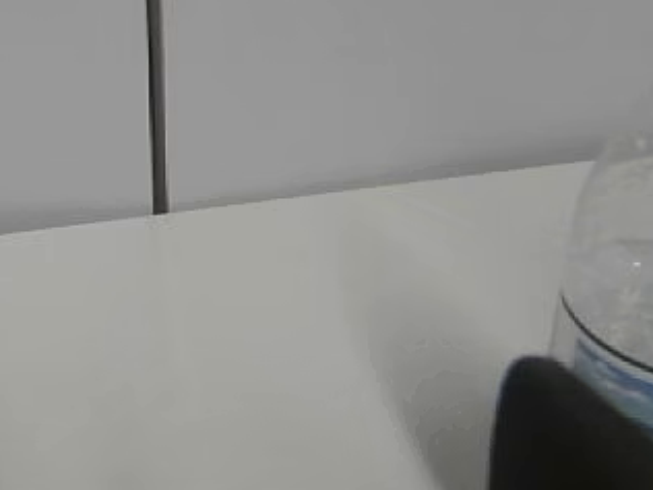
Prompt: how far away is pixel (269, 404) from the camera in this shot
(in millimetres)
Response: That's 447mm.

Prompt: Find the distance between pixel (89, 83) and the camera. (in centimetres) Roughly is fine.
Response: 52cm or so.

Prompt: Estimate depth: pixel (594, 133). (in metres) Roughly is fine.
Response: Roughly 0.65m.

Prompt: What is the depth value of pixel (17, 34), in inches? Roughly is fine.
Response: The depth is 19in.

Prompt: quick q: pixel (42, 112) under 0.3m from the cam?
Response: no

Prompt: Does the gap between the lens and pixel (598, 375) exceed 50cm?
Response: no

